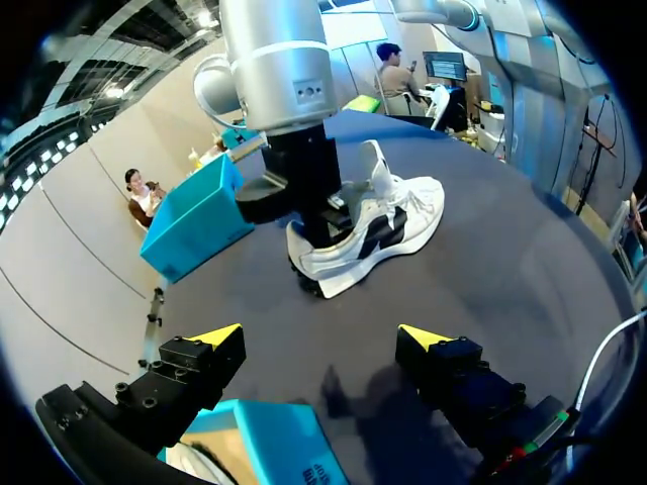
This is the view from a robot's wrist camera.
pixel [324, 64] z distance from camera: 14.1 cm
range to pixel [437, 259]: 29.8 cm
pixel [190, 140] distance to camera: 196.5 cm
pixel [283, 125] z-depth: 16.4 cm
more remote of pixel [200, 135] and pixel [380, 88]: pixel [200, 135]
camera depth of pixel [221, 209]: 44.2 cm
